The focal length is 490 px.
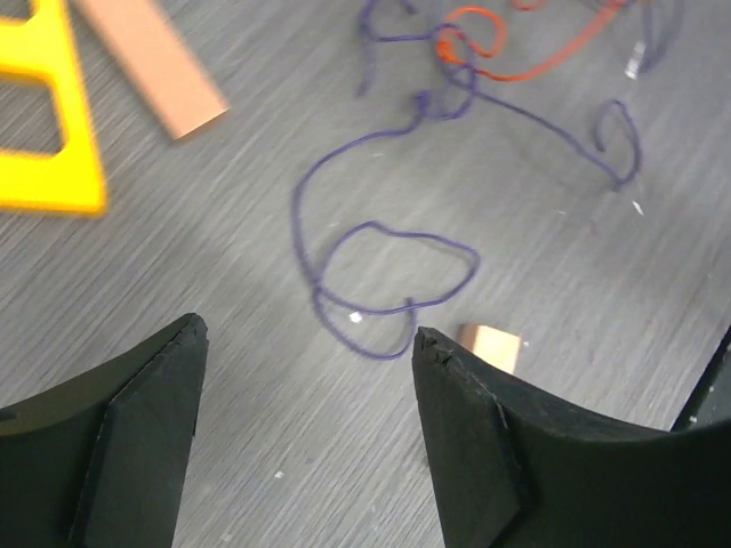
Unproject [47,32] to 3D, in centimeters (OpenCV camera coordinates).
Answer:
(-12.8, -9.7, 18.5)

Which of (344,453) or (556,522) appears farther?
(344,453)

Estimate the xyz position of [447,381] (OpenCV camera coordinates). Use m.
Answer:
(0.018, 0.024, 0.113)

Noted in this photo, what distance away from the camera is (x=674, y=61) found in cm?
32.4

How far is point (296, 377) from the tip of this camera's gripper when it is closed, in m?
0.086

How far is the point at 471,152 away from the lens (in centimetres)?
26.8

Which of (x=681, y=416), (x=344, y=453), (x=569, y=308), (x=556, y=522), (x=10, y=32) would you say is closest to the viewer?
(x=556, y=522)

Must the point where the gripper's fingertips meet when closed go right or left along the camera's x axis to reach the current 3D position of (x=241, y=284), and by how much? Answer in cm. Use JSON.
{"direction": "left", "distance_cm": 3.9}

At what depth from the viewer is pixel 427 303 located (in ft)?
0.832

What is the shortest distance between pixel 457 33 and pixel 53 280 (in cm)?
23.6

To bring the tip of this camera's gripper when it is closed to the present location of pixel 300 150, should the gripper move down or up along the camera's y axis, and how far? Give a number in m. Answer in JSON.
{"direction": "up", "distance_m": 0.078}

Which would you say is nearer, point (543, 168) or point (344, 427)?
point (344, 427)

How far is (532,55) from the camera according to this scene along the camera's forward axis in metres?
0.287

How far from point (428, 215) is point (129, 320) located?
15.2 cm

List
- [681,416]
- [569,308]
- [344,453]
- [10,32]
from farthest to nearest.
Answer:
[681,416] → [569,308] → [344,453] → [10,32]

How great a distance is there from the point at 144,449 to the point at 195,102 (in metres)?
0.161

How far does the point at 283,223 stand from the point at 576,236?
0.546 feet

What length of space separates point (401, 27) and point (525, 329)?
0.172 m

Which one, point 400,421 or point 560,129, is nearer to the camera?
point 400,421

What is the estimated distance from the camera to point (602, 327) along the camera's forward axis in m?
0.290

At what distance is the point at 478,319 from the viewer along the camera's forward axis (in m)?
0.263

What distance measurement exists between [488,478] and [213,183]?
0.178 meters

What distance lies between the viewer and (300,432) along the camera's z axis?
0.226 m

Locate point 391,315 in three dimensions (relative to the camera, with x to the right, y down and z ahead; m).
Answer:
(0.012, 0.021, 0.246)

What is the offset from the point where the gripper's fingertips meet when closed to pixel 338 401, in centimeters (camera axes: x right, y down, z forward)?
(0.4, 4.2, 8.6)

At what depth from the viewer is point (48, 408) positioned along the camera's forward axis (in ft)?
0.249

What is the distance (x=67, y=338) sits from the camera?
195mm
